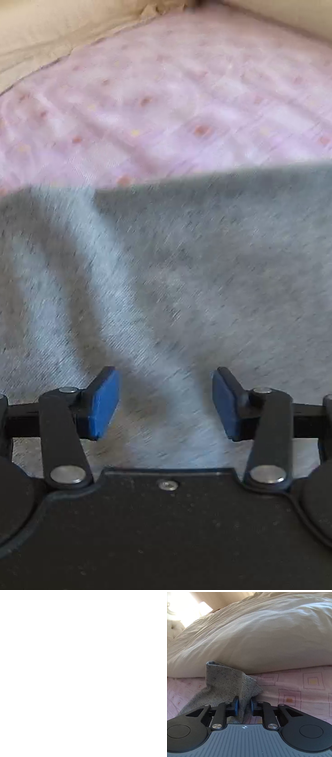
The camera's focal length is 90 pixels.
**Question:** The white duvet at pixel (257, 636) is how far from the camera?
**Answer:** 14.3 cm

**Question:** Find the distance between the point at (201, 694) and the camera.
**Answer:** 17.9 cm

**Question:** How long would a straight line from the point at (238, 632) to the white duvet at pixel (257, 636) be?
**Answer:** 4.2 cm

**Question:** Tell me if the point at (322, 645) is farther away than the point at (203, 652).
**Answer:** no

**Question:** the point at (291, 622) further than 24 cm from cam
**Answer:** no

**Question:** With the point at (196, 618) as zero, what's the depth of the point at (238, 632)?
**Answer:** -88.9 cm

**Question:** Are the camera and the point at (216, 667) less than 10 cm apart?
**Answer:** no

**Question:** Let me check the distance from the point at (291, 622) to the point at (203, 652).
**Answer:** 19.3 cm

